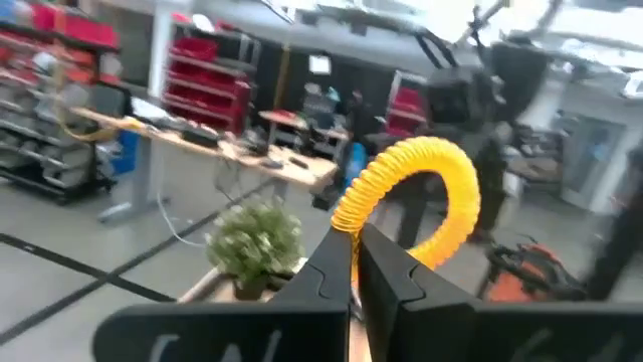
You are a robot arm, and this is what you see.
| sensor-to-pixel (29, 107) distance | 241 cm |
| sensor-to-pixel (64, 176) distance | 251 cm |
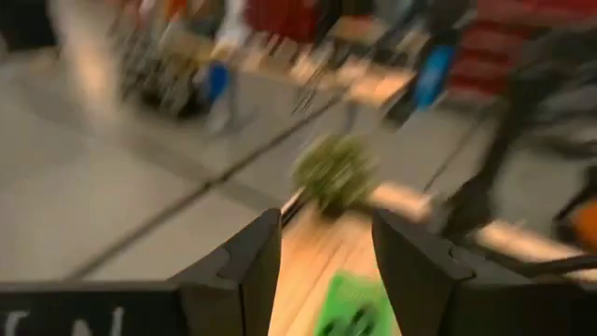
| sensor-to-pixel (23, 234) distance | 165 cm |
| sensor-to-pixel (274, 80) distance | 428 cm |
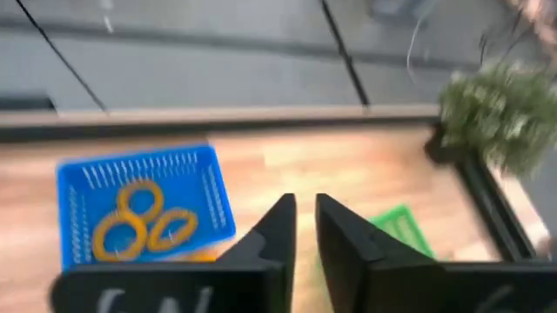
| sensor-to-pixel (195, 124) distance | 39 cm |
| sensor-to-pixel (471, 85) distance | 44 cm |
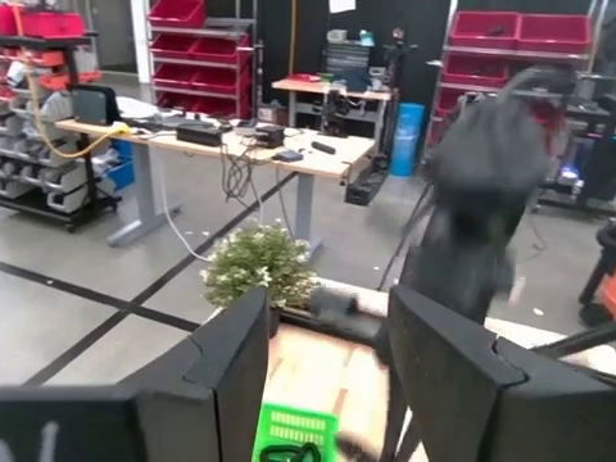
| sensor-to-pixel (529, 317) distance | 242 cm |
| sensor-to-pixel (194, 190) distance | 372 cm |
